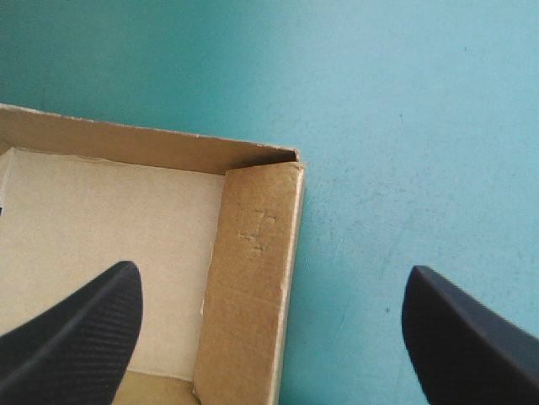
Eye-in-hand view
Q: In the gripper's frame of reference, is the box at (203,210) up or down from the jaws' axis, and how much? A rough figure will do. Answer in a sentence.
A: The TCP, moving up or down in the end effector's frame to center on the box at (203,210), needs to go 0.08 metres down.
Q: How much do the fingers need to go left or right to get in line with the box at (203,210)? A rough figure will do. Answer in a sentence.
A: I need to move sideways to line up with the box at (203,210), and the move is 0.06 metres to the left.
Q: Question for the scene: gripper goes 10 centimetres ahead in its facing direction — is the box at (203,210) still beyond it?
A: Yes
